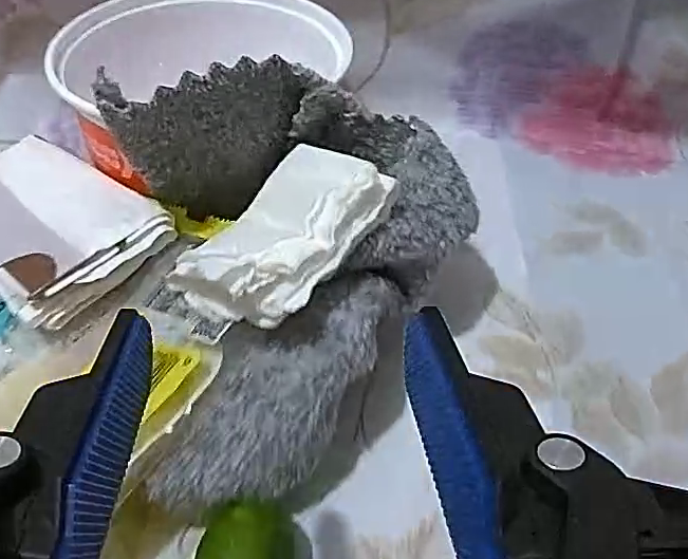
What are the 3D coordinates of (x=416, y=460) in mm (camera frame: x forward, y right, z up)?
(232, 27, -67)

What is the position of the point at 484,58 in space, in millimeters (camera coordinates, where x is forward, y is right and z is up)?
(350, 82, 123)

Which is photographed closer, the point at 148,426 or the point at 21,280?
the point at 148,426

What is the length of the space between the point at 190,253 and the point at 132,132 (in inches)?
1.92

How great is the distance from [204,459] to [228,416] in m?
0.016

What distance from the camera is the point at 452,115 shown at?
374 millimetres

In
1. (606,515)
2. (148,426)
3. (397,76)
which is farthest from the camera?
(397,76)

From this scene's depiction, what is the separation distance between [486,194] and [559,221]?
0.135ft

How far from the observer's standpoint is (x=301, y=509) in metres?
0.219

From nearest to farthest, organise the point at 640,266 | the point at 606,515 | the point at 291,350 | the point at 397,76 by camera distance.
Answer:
the point at 606,515, the point at 291,350, the point at 640,266, the point at 397,76

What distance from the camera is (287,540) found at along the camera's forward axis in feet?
0.637

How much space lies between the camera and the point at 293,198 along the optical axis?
210 millimetres

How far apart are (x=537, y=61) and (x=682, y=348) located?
183 mm

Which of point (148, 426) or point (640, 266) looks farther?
point (640, 266)

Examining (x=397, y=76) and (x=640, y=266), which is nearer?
(x=640, y=266)

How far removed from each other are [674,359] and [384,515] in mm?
135

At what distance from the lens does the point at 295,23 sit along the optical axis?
32.4 cm

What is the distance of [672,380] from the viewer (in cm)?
24.2

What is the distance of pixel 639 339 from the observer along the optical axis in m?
0.258

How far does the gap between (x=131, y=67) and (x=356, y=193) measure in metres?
0.189

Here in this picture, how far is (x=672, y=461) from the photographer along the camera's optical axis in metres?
0.219

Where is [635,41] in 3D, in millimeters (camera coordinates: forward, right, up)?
(325, 169, 126)

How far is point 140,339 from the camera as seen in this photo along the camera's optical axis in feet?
0.351
